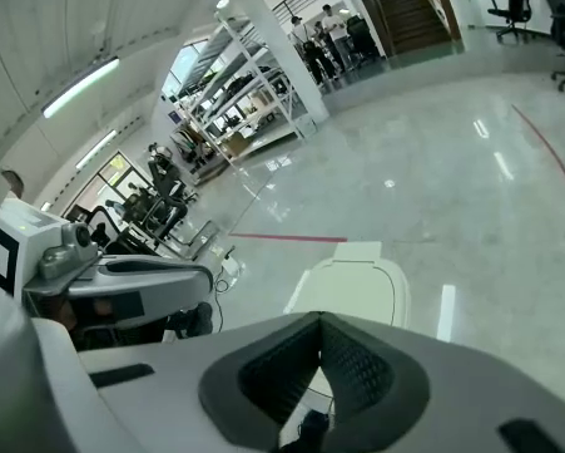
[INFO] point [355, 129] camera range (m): 1.72
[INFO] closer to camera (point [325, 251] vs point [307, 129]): point [325, 251]
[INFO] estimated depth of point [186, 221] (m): 3.47
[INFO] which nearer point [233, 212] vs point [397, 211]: point [397, 211]
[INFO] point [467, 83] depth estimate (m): 1.07
